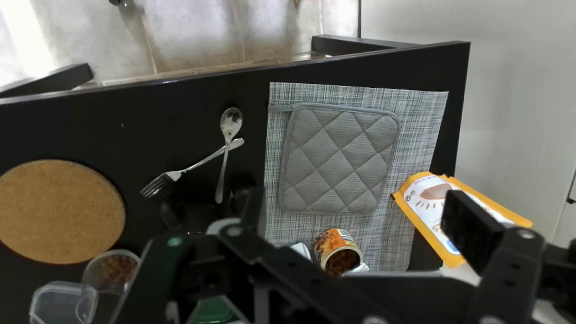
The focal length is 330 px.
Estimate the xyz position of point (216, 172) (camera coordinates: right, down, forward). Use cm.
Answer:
(-12.2, 1.4, 54.9)

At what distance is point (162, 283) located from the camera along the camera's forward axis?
0.088m

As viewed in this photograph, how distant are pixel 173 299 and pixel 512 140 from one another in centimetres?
76.3

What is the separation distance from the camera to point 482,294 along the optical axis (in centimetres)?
7.7

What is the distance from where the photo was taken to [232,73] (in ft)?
1.628

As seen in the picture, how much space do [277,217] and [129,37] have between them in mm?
878

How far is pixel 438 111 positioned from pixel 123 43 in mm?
1016

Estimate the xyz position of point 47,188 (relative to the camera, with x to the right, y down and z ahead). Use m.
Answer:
(-0.359, 0.038, 0.491)

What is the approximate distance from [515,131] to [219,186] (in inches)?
23.09

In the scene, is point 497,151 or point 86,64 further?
point 86,64

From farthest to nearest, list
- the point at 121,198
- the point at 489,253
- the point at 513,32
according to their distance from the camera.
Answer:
1. the point at 513,32
2. the point at 121,198
3. the point at 489,253

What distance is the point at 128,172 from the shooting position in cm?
51.7

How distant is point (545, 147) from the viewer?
0.604 meters

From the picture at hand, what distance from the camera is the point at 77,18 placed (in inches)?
41.52

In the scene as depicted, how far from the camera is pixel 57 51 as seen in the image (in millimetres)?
1078

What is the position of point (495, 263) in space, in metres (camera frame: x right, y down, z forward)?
(0.057, 0.028, 0.091)

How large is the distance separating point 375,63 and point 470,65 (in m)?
0.344

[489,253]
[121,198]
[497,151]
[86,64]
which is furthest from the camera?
[86,64]

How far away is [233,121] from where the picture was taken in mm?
514

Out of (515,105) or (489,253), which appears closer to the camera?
(489,253)

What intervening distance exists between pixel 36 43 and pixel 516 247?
4.487 feet

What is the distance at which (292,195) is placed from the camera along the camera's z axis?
1.932ft

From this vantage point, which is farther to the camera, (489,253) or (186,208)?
(186,208)
